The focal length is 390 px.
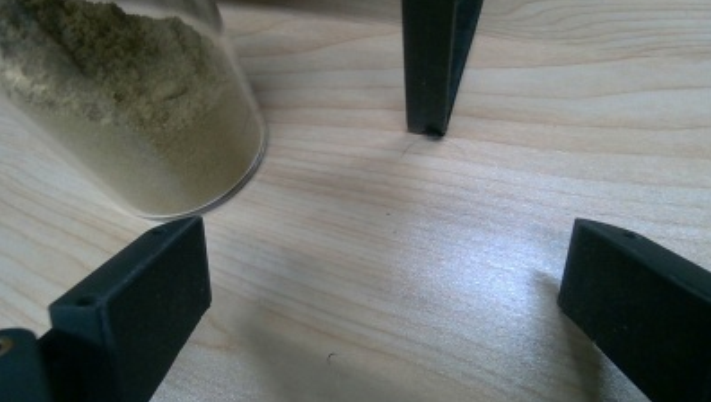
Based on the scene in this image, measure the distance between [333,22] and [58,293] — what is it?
127 mm

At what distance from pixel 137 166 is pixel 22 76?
0.028 m

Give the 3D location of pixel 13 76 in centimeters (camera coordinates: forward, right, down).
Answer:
(7.4, -6.6, -2.4)

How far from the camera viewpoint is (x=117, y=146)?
88mm

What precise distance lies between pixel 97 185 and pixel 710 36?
0.187 metres

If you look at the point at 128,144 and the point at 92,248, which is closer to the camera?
the point at 128,144

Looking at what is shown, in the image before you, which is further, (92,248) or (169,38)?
(92,248)

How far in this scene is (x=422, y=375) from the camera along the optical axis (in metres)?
0.083

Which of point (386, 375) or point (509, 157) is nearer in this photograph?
point (386, 375)

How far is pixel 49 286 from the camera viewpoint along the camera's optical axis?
10.7cm

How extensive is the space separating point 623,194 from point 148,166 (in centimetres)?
11.8

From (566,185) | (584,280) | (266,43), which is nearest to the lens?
(584,280)

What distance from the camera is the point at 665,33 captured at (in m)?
0.124

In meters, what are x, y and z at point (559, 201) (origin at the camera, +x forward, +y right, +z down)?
(0.099, 0.052, 0.000)

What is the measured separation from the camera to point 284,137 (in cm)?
12.3

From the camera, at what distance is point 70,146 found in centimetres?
8.7

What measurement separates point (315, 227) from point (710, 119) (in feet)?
0.361

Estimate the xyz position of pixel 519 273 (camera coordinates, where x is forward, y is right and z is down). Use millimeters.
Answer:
(91, 38, 17)

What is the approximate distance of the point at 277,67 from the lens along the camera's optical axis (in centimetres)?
14.1

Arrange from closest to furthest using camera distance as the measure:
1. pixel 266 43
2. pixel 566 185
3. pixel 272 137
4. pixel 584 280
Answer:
1. pixel 584 280
2. pixel 566 185
3. pixel 272 137
4. pixel 266 43

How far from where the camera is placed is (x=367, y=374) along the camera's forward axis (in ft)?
0.277

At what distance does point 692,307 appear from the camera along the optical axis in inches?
2.04

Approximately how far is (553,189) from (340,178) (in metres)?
0.057
